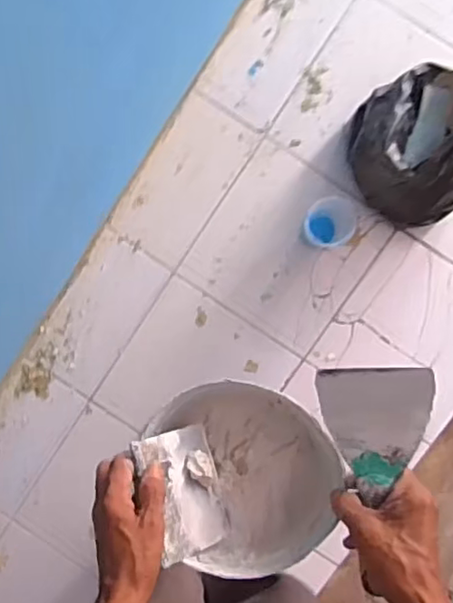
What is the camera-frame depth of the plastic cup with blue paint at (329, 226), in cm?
117.0
